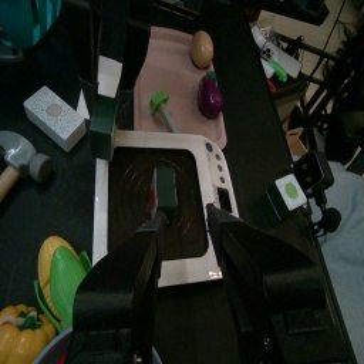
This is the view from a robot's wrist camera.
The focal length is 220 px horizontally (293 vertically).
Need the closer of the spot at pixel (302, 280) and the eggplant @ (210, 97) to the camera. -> The spot at pixel (302, 280)
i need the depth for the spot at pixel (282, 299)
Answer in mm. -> Roughly 60 mm
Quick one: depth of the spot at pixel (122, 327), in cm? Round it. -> Roughly 6 cm
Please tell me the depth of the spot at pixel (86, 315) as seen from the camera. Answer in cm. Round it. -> Roughly 6 cm
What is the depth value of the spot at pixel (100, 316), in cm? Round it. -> Roughly 6 cm
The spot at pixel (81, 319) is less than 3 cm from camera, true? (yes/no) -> No
